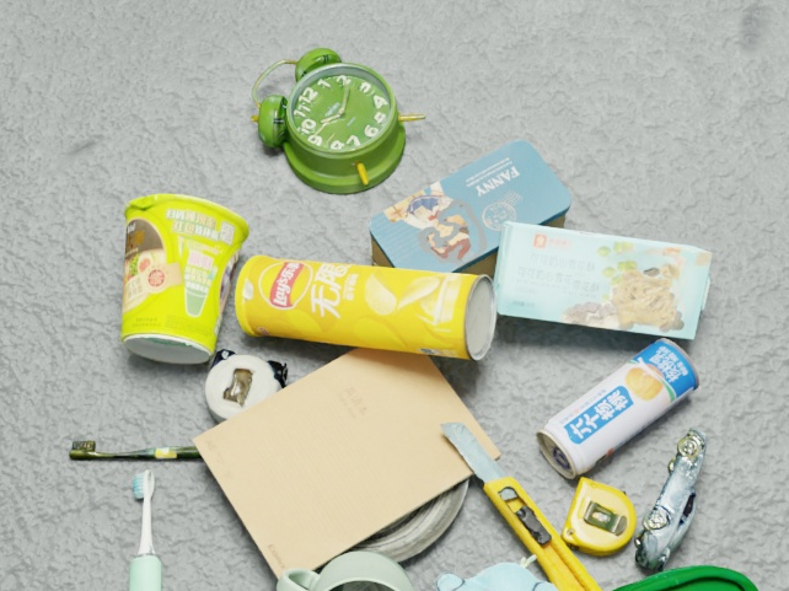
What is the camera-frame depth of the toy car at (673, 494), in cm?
90.4
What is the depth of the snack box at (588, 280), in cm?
94.8
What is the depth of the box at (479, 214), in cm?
100.2
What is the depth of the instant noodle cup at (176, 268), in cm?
98.0
